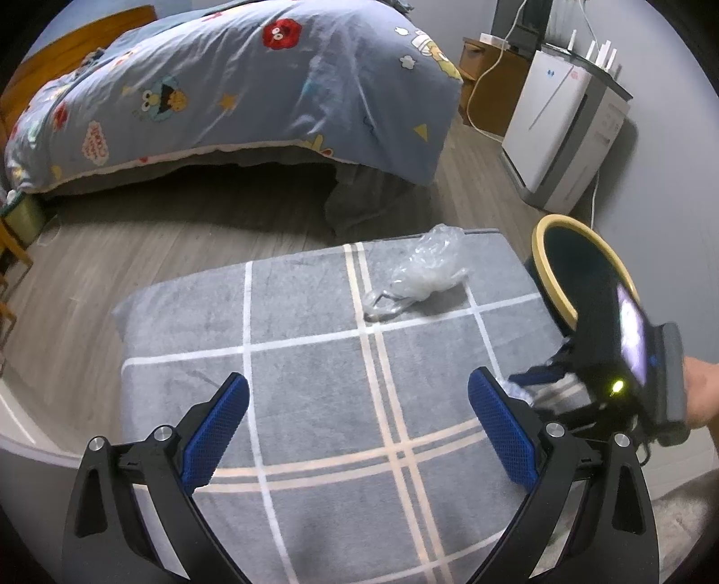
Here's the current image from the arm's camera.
Q: Between the white appliance at (561, 134) and the blue cartoon duvet at (247, 90), how far is it (mm)? Digits only.
A: 873
Q: quick check: the wooden nightstand at (489, 90) or the point at (257, 269) closer to cam?
A: point at (257, 269)
Q: Is the blue cartoon duvet at (247, 90) nearer to the camera than the point at (527, 337), or the other way round?
A: point at (527, 337)
Q: The white appliance at (561, 134) nearer to the lens than the cloth at (314, 382)? True or false?
A: false
Q: Please estimate how far the cloth at (314, 382) lies from the plastic bag at (427, 269). Give it in mm. Digits only.
A: 153
Q: Identify whichever of the plastic bag at (427, 269) and the point at (304, 201) lies farther from the camera.
A: point at (304, 201)
Q: Measure the straight-line distance from the wooden nightstand at (489, 90) to the point at (171, 457). Give it in mm. Digits only.
A: 1557
